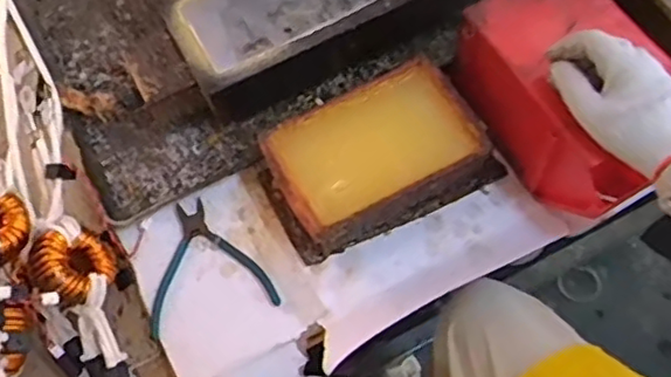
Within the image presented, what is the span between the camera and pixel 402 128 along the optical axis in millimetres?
678

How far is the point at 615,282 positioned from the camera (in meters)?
1.486

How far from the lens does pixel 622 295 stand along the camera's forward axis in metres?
1.496

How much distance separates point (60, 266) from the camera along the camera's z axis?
24.28 inches

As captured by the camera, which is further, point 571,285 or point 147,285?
point 571,285

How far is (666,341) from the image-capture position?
149.7 cm

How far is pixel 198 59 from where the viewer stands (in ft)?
2.281

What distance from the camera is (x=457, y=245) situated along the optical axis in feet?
2.195

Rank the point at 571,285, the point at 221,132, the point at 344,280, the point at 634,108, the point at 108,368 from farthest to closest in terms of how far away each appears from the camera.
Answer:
1. the point at 571,285
2. the point at 221,132
3. the point at 344,280
4. the point at 108,368
5. the point at 634,108

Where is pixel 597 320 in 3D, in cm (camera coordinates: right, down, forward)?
(58.4, 29.3, 148.1)

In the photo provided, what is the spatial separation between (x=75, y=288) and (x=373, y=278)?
284 millimetres

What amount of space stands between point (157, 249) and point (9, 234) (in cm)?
14.0

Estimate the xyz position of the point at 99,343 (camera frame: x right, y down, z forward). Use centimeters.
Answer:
(-21.7, 14.3, 61.4)

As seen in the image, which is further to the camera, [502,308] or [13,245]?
[502,308]

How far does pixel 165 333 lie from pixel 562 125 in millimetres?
426

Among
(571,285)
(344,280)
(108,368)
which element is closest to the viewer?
(108,368)

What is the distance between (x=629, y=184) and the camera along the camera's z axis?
58.5 centimetres

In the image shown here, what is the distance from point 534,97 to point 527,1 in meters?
0.111

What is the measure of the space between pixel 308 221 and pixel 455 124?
0.179m

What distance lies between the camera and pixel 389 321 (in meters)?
0.632

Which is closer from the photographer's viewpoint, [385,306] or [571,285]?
[385,306]

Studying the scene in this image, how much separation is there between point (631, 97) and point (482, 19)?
0.579 ft

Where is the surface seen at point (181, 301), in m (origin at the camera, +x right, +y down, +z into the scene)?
(-0.155, 0.114, 0.671)
